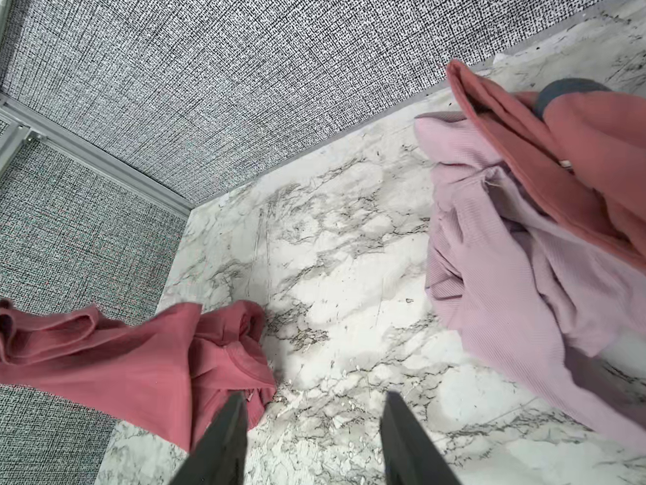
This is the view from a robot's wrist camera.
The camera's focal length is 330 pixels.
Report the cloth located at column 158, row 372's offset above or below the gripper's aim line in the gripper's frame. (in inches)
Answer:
down 8.8 inches
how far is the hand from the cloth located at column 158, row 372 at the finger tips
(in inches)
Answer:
about 13.7 inches
